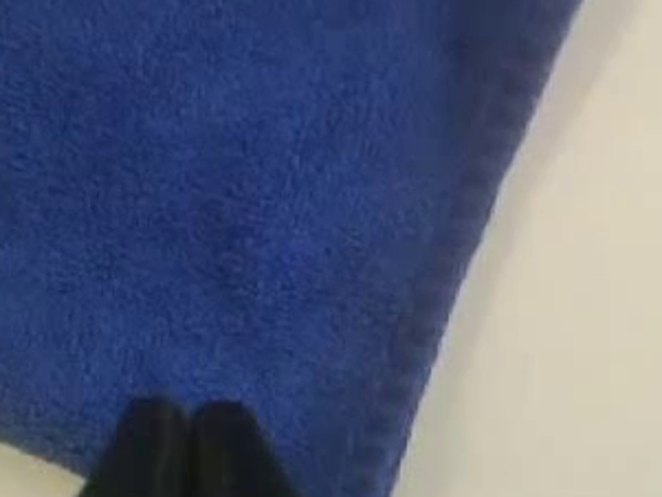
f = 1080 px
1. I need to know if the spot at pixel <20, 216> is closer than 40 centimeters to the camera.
yes
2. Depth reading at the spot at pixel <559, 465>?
about 17.1 centimeters
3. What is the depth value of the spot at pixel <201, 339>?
about 16.2 centimeters
